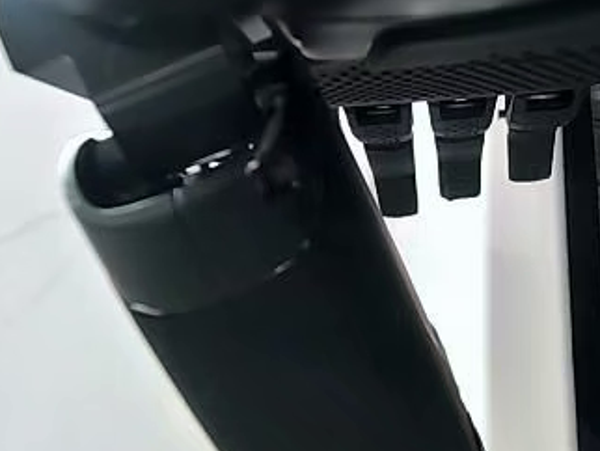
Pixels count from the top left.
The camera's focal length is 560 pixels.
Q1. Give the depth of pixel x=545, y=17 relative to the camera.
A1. about 49 mm

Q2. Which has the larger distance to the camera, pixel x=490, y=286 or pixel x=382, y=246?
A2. pixel x=490, y=286

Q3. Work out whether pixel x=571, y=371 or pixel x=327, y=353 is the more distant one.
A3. pixel x=571, y=371

